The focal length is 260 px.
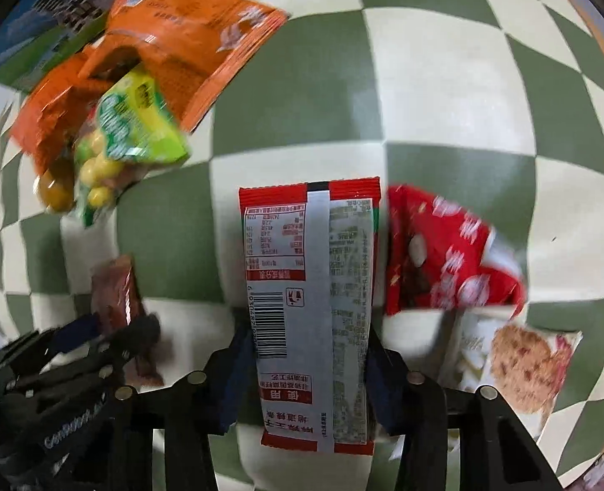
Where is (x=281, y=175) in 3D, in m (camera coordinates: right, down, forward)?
(-0.009, -0.031, 0.112)

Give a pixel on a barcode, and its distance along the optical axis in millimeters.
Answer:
(271, 325), 103 millimeters

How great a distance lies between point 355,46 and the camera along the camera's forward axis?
0.099m

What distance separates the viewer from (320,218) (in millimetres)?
95

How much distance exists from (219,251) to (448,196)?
0.108 m

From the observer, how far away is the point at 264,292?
102 mm

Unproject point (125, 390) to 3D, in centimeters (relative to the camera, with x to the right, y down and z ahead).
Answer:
(-5.4, 4.3, 5.5)

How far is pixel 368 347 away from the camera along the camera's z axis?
93 millimetres

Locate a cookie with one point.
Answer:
(515, 367)

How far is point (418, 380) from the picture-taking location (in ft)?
0.228

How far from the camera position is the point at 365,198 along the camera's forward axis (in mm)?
90

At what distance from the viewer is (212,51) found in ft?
0.318

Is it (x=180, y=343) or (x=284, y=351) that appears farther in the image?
(x=180, y=343)

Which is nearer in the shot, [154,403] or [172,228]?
[154,403]

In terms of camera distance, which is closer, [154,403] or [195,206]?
[154,403]

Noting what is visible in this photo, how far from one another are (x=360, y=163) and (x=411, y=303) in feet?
0.206

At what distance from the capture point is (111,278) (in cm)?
12.7

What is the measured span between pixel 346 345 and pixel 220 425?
0.056m

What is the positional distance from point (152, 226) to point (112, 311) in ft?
0.196
